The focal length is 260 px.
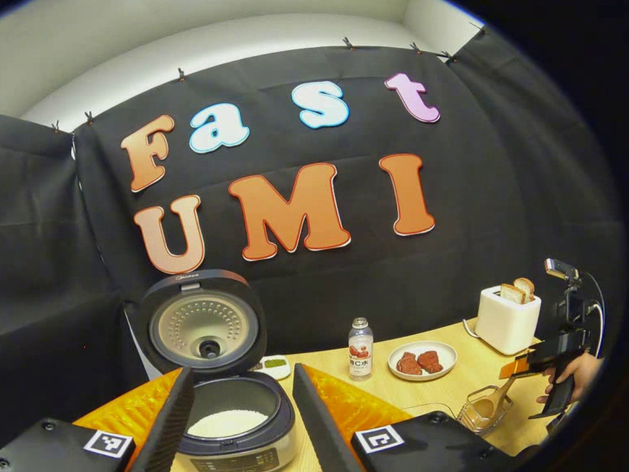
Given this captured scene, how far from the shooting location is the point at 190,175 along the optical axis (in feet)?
2.74

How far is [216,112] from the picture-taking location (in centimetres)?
82.6

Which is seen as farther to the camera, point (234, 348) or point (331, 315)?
point (331, 315)

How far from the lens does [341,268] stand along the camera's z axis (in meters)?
0.85

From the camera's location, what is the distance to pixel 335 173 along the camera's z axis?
32.76 inches

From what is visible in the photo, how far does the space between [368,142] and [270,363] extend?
0.90 m

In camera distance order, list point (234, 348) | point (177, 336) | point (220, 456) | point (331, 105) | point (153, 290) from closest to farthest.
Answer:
point (220, 456)
point (153, 290)
point (177, 336)
point (234, 348)
point (331, 105)

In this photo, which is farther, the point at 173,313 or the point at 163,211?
the point at 163,211

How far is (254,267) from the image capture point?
84.8 cm

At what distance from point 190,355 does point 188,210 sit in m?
0.61

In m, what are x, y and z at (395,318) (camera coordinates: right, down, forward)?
(0.307, 0.313, 0.855)

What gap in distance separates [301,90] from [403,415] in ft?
3.31

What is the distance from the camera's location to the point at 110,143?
831 millimetres

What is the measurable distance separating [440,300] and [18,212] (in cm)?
157.4

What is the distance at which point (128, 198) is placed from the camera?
84.1 centimetres

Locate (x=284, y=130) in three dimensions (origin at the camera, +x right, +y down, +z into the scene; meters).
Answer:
(-0.080, -0.415, 0.830)

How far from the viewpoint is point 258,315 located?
1.416 feet

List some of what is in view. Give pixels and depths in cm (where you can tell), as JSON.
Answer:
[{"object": "rice cooker", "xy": [238, 440], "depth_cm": 24.2}, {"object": "holder", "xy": [466, 417]}]
